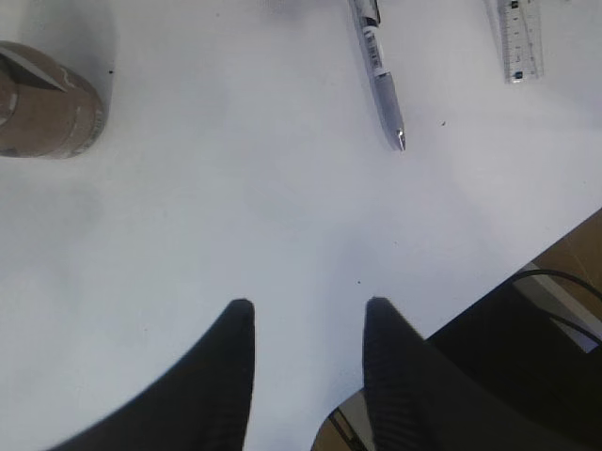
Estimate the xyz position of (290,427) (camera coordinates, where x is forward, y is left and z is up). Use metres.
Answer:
(0.354, 0.008, -0.166)

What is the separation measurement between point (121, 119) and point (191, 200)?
0.231 ft

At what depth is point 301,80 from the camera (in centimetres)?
32.7

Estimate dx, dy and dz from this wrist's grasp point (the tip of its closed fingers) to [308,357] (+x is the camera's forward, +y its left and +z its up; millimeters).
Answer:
(229, -4, -80)

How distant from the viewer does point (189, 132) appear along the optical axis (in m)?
0.320

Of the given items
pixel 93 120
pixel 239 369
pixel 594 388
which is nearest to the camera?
pixel 239 369

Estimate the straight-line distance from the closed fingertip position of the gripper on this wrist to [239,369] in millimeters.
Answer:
28

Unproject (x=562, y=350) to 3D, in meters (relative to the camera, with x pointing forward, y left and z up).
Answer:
(0.576, -0.323, -0.174)

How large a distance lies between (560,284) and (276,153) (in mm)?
663

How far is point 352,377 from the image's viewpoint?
14.03 inches

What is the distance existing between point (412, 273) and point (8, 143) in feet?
0.892

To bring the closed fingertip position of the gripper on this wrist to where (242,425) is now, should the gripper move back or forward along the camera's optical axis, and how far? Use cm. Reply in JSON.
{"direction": "back", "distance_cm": 1.8}

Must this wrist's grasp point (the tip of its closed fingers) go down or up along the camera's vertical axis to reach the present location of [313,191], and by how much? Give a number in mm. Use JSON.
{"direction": "up", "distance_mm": 45}

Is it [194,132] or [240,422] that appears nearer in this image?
[240,422]

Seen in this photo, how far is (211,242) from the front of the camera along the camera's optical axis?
33.0 centimetres

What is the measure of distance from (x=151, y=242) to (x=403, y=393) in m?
0.272

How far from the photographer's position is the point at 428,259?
0.354m

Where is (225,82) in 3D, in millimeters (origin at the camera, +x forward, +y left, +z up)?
(320, 52, 88)

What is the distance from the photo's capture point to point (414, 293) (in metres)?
0.356

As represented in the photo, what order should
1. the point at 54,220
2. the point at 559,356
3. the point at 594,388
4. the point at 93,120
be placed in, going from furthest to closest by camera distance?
the point at 559,356
the point at 594,388
the point at 54,220
the point at 93,120

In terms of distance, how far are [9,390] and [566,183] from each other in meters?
0.435

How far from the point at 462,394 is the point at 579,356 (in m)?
0.602

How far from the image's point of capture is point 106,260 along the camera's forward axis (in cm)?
32.2

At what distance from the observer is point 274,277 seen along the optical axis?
13.36 inches

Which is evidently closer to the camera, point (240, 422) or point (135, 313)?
point (240, 422)

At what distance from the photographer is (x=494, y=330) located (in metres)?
0.594

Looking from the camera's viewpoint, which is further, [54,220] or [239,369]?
[54,220]
